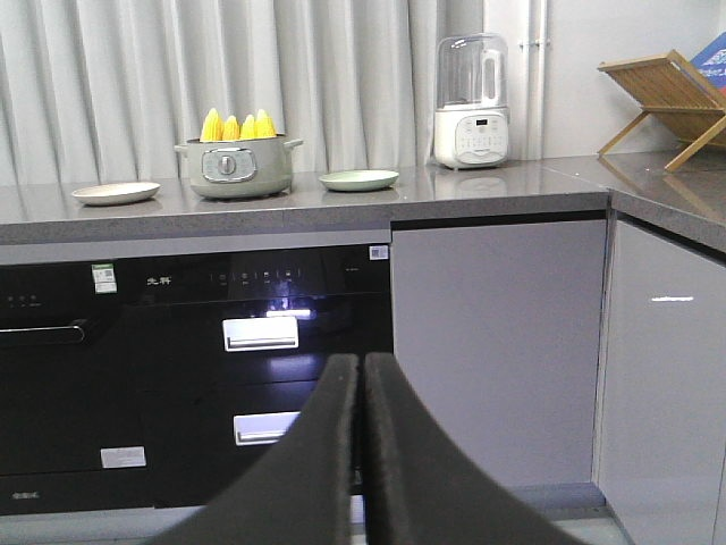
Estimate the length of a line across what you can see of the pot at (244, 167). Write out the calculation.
Physical span ≈ 22.8 cm
Edge pixels: (188, 170), (290, 165)
Span in pixels = sqrt((290 - 188)^2 + (170 - 165)^2) = 102 px
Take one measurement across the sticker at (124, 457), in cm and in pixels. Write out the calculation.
Physical span ≈ 9.8 cm
Edge pixels: (101, 459), (144, 456)
Span in pixels = sqrt((144 - 101)^2 + (459 - 456)^2) = 43 px
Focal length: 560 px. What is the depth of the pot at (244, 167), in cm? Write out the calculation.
Distance = focal length * physical span / span in pixels = 560 * 22.8 / 102 = 125.2 cm
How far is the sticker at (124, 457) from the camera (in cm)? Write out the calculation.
Distance = focal length * physical span / span in pixels = 560 * 9.8 / 43 = 127.6 cm
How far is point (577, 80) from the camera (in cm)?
171.1
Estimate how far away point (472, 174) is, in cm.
149.5
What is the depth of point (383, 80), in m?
1.71
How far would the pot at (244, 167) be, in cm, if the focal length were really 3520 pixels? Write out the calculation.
Distance = focal length * physical span / span in pixels = 3520 * 22.8 / 102 = 786.8 cm
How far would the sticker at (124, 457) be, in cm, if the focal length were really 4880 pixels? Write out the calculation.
Distance = focal length * physical span / span in pixels = 4880 * 9.8 / 43 = 1112.2 cm
